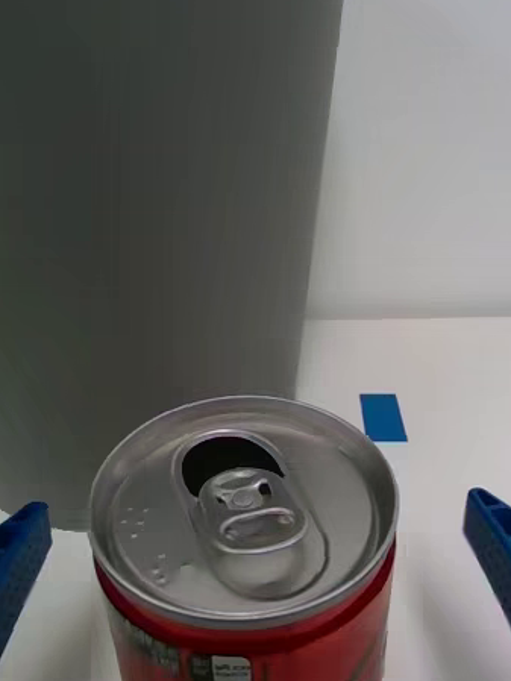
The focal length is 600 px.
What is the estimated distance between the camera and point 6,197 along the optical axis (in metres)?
0.157

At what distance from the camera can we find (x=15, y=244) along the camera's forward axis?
16.5 cm

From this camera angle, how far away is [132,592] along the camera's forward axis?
0.283 ft

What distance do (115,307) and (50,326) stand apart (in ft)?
0.068

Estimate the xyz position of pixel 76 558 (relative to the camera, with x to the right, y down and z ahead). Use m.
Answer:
(-0.067, 0.082, 0.221)

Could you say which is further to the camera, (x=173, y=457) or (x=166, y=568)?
(x=173, y=457)

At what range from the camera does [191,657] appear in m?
0.086

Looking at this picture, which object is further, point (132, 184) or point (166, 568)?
point (132, 184)

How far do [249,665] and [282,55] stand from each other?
6.02 inches

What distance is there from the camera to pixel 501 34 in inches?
12.02

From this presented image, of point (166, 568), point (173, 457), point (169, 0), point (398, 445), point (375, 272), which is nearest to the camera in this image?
point (166, 568)

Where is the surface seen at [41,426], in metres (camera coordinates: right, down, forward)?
(-0.073, 0.030, 0.204)

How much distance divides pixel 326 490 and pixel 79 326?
0.107m

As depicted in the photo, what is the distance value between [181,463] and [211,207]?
0.090 meters

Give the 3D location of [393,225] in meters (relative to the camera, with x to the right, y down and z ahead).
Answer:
(0.084, -0.070, 0.359)

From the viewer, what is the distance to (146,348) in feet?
0.629

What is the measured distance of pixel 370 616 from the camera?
0.307 ft

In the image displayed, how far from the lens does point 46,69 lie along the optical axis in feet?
0.461

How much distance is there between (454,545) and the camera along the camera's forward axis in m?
0.224

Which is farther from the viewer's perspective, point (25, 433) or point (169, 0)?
point (25, 433)

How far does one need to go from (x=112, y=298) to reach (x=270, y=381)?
0.275 feet

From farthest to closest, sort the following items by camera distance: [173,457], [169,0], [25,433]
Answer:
[25,433] > [169,0] > [173,457]
